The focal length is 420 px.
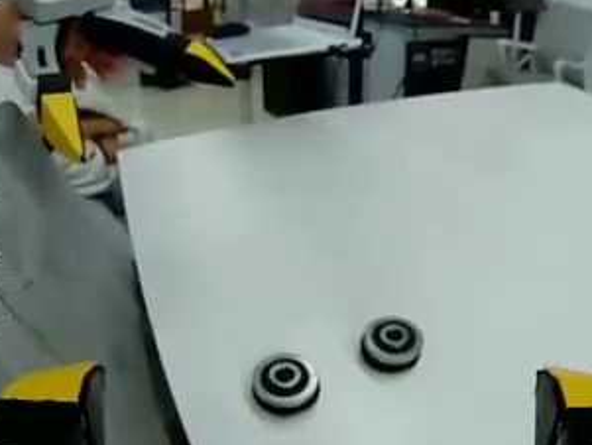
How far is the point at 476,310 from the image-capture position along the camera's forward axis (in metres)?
0.319

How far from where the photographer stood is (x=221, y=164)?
54.7cm

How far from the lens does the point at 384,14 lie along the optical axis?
2.131m

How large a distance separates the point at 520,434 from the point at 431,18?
239.9 cm

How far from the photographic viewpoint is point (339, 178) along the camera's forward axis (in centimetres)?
51.0

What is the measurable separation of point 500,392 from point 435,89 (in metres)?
2.086

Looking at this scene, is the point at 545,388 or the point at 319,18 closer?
the point at 545,388

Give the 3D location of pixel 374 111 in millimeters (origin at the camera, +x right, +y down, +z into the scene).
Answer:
(141, -198, 718)

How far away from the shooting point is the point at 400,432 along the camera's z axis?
0.235 meters

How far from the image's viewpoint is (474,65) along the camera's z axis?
2.004m

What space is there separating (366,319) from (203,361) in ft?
0.419

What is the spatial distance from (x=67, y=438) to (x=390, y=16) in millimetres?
2404

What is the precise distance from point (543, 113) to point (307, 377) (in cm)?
77.3

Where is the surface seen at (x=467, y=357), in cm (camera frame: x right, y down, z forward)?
(12.4, 10.3, 28.0)

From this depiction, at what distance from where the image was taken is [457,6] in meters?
2.535

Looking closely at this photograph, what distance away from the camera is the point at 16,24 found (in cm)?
23.9

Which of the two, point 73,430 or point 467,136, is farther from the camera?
point 467,136

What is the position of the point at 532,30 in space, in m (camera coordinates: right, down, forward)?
(1.406, -1.107, 1.991)

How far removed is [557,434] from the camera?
2.85 inches

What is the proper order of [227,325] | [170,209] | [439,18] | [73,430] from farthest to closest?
1. [439,18]
2. [170,209]
3. [227,325]
4. [73,430]

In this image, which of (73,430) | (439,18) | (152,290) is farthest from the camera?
(439,18)

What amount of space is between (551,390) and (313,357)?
21.5cm

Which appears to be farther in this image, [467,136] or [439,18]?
[439,18]
